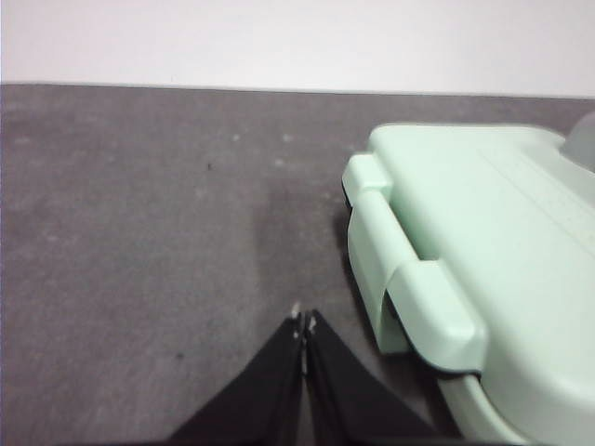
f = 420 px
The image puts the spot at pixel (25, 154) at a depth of 44.4 centimetres.
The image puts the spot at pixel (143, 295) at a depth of 28.7 centimetres.
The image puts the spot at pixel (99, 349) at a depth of 24.9 centimetres.
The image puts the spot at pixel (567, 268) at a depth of 19.8 centimetres.
